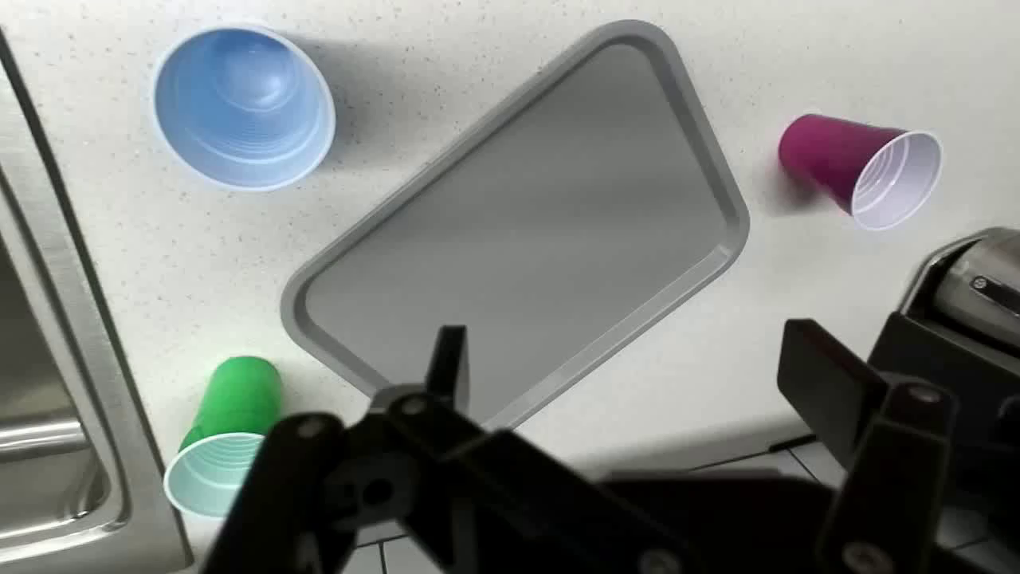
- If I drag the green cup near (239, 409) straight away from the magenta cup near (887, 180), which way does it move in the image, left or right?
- Left
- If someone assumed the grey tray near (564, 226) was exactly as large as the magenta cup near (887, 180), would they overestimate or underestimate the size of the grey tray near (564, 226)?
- Underestimate
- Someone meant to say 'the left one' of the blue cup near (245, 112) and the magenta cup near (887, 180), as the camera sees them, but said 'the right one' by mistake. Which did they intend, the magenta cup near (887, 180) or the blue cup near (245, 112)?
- The blue cup
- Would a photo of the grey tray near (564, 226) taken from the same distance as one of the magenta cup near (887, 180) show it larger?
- Yes
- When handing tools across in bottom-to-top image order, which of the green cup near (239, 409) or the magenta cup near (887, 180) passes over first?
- The green cup
